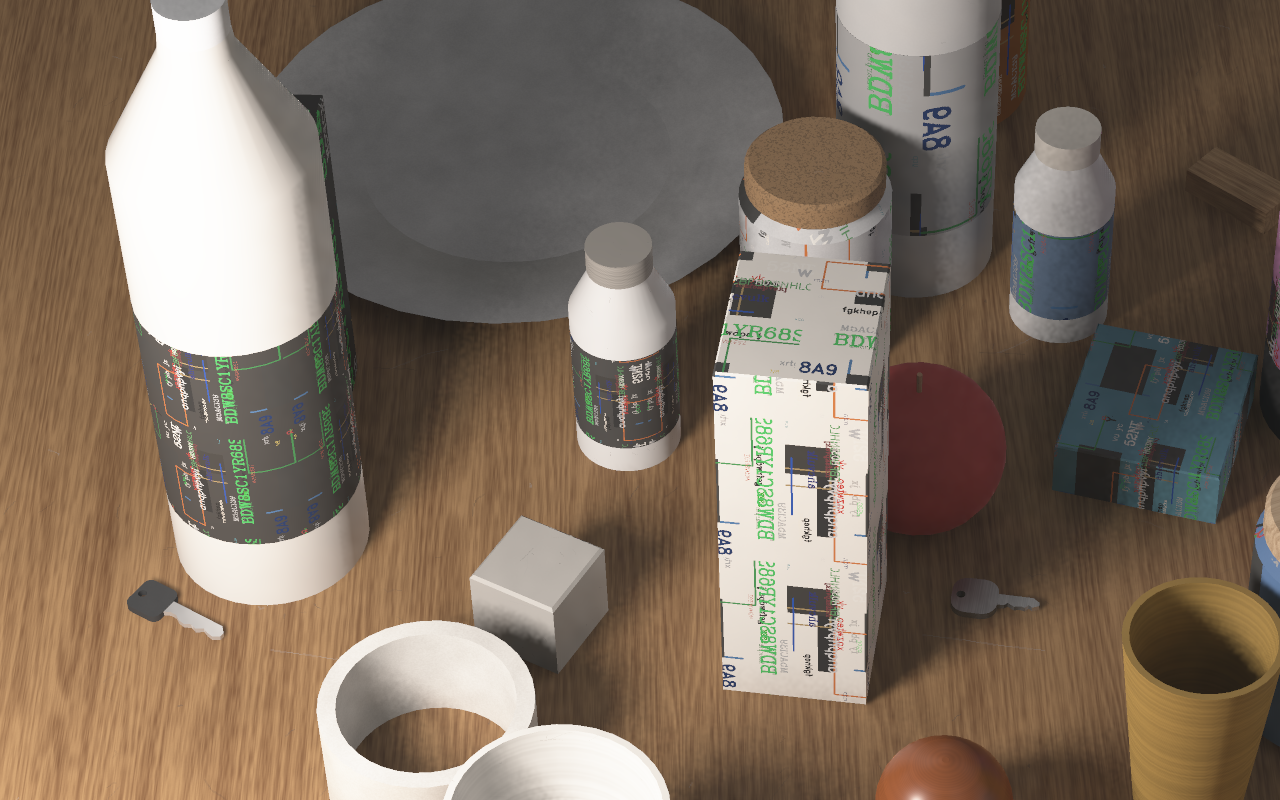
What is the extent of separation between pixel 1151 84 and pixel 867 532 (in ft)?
1.486

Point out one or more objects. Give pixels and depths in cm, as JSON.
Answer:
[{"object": "bottle", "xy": [238, 314], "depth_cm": 152.7}, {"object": "key", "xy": [985, 599], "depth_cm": 163.4}]

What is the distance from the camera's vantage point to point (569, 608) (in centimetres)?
160.1

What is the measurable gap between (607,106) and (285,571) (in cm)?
36.0

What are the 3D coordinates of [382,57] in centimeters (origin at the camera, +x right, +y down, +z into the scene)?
(-13.3, -17.7, 190.5)

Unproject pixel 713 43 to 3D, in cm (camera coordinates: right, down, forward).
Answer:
(3.8, -18.3, 189.6)

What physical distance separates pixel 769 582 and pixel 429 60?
465mm

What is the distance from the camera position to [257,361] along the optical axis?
154.8cm

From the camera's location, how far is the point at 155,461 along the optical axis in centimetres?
171.9

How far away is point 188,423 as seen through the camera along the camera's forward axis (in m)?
1.579

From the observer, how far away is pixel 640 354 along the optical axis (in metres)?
1.652

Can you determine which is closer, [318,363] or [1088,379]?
[318,363]

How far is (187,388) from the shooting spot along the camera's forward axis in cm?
156.2

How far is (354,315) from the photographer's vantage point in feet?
5.853

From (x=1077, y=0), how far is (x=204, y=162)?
616 millimetres

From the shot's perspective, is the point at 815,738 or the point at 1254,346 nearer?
the point at 815,738

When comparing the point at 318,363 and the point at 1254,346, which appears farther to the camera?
the point at 1254,346

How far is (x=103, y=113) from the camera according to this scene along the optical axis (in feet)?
6.228
